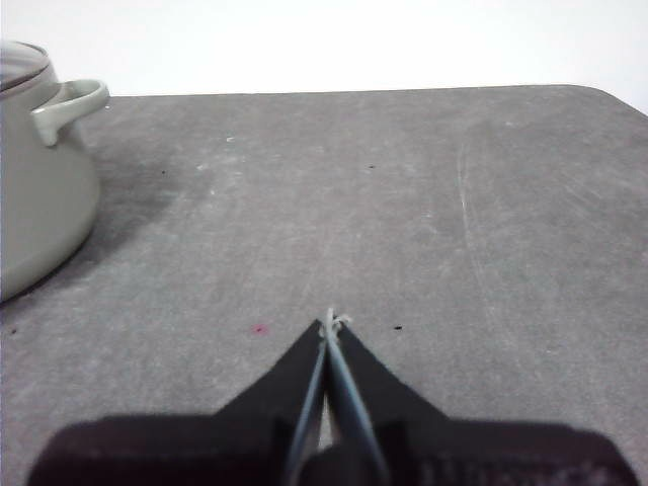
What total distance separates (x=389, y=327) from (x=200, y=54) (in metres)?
0.57

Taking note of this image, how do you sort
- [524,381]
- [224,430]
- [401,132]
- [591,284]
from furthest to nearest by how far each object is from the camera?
[401,132] → [591,284] → [524,381] → [224,430]

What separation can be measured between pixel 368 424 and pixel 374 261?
272 millimetres

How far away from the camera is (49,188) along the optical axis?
306 mm

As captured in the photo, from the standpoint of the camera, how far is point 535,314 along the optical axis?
29.8cm

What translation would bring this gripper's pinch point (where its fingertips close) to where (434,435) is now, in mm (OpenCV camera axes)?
(13, -2, -78)

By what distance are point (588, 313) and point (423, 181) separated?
0.676 feet

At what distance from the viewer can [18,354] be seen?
27.6 cm

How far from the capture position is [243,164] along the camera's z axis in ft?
1.64

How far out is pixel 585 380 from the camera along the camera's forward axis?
25.5 cm

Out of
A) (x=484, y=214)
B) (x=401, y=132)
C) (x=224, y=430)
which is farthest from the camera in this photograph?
(x=401, y=132)

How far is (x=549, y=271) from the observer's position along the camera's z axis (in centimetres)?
33.5

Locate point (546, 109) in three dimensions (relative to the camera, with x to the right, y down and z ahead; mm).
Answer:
(293, -180, 628)

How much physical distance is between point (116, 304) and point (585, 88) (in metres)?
0.72

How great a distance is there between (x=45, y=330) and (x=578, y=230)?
0.40 meters

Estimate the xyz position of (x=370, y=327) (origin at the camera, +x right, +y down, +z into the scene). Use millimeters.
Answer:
(24, 55, 291)

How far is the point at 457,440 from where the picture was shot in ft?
0.18

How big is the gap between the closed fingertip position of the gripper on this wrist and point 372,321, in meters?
0.17

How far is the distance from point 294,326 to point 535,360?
146 millimetres

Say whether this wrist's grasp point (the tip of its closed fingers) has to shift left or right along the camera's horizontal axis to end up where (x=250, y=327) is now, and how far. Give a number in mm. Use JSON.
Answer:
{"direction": "left", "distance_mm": 52}

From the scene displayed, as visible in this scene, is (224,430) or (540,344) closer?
(224,430)

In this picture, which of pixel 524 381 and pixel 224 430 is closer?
pixel 224 430

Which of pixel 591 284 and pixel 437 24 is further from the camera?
pixel 437 24

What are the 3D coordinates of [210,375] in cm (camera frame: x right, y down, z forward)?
(-7.0, 7.7, 26.2)

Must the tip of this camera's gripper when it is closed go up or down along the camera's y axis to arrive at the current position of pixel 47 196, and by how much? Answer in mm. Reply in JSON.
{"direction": "up", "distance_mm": 56}

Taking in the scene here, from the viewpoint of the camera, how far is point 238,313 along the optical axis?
304mm

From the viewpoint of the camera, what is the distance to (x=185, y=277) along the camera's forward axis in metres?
0.34
